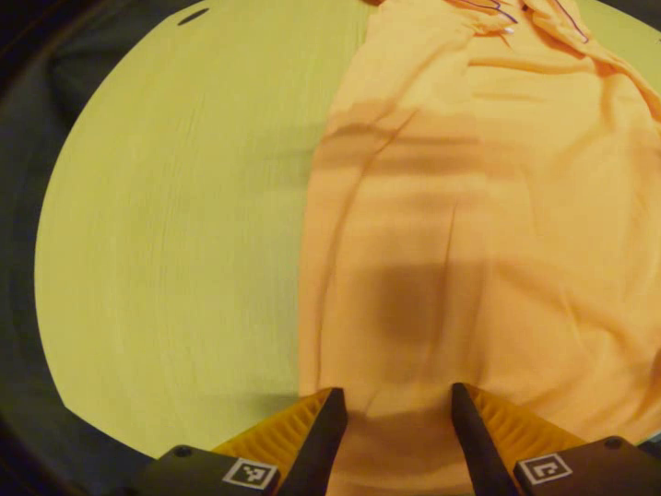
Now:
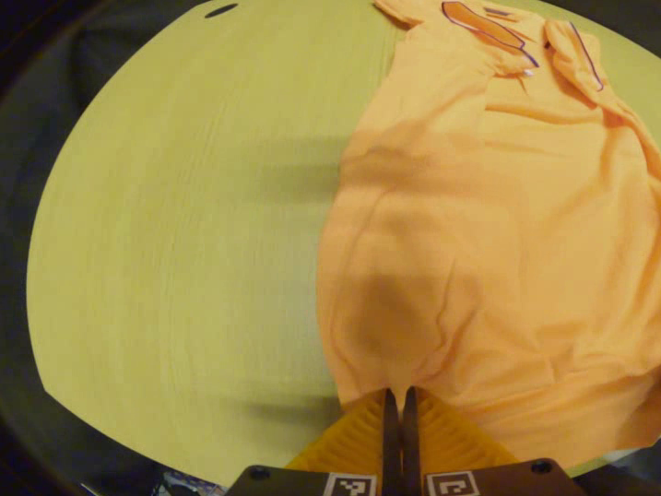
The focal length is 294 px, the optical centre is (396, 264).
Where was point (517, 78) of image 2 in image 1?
[499, 36]
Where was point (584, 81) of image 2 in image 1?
[567, 34]
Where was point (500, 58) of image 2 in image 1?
[477, 18]
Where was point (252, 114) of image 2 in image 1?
[230, 108]
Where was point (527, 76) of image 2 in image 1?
[509, 33]
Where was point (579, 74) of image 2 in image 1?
[561, 28]
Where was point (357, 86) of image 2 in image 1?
[333, 66]
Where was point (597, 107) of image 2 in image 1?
[586, 57]
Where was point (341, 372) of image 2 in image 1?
[345, 360]
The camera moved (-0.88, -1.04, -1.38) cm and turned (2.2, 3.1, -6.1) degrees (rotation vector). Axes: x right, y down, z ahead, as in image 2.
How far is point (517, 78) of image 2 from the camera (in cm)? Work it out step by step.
In image 1: (499, 36)
Lens distortion: too large to triangulate
Depth by eye: about 19.9 cm
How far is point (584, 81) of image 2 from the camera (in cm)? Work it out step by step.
In image 1: (567, 34)
Lens distortion: too large to triangulate
Depth by eye: about 19.7 cm
